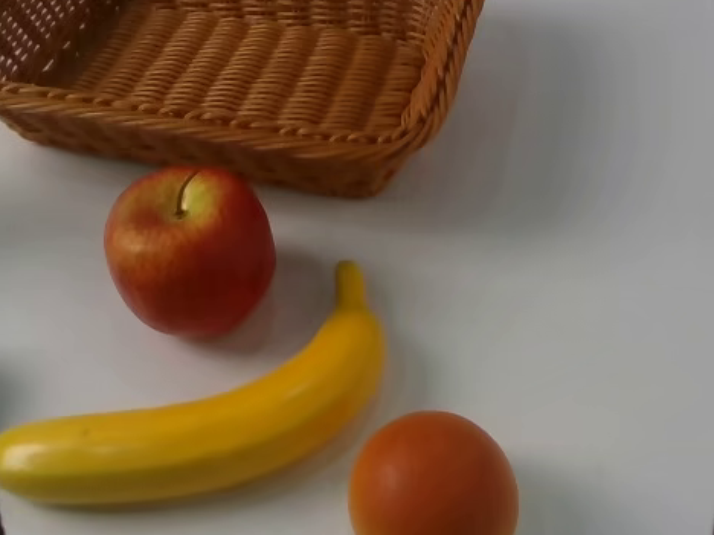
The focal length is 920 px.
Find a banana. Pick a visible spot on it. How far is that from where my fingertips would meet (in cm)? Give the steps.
Where the fingertips would meet: pixel (359, 464), depth ≈ 12.0 cm
Banana: pixel (192, 448), depth ≈ 37.3 cm
Ahead = object depth - fingertip depth = 37.3 - 12.0 = 25.3 cm
Right of the fingertips ≈ -5.8 cm
Down from the fingertips ≈ 5.8 cm
Total distance = sqrt(ahead^2 + right^2 + down^2) = sqrt(25.3^2 + (-5.8)^2 + 5.8^2) = 26.6 cm
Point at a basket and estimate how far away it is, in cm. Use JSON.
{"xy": [281, 54], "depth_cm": 57.4}
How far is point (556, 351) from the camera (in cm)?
42.9
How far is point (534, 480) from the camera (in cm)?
38.7
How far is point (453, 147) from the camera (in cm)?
52.6
